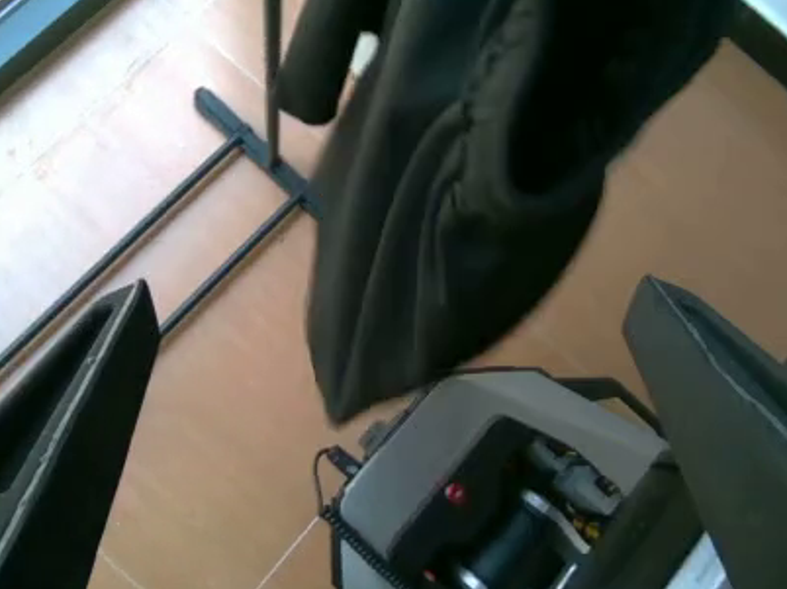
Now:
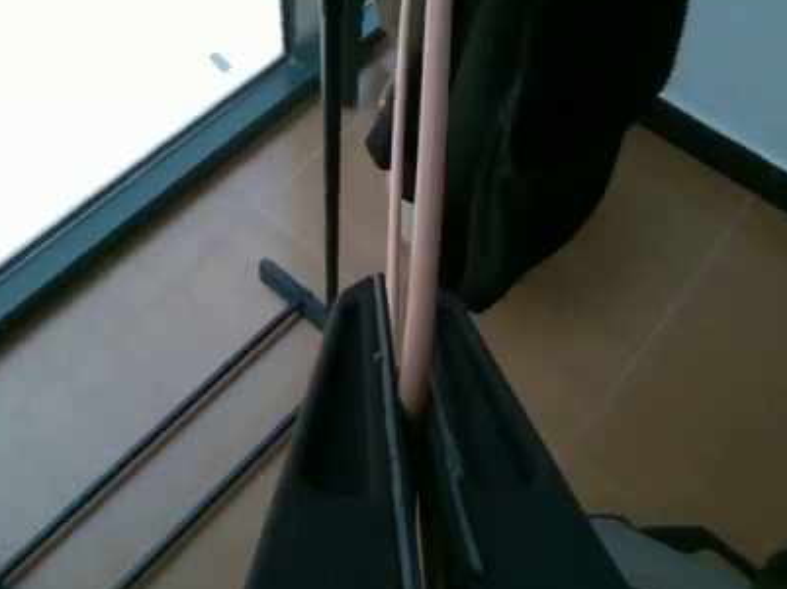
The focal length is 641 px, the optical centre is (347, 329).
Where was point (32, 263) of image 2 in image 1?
out of view
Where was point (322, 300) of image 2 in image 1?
[261, 137]
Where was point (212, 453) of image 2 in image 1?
[152, 295]
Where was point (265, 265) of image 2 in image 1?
[200, 94]
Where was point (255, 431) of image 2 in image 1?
[196, 274]
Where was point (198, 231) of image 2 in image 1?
[127, 47]
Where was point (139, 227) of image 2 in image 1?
[58, 40]
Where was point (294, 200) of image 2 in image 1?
[235, 14]
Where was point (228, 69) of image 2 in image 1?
out of view
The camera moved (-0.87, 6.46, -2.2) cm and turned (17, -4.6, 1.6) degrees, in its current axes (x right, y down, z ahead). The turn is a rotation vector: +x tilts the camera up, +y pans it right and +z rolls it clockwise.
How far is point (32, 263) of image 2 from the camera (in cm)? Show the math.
In image 1: out of view, so can't triangulate
Depth by eye ~ 130.4 cm
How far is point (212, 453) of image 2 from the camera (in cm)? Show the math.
In image 1: (152, 295)
Lens distortion: small
Without the rotation = (152, 295) rotated by (-17, 4.6, -1.6) degrees = (204, 492)
Shift in y = 492 - 453 = 39 px
Pixels from centre = 492 - 329 = 163 px
Depth = (focal length * move down - pixels from centre * move ahead) / shift = (641 * 6.46 - 163 * (-2.2)) / 39 = (4140.86 - (-358.6)) / 39 = 4499.46 / 39 = 115.4 cm
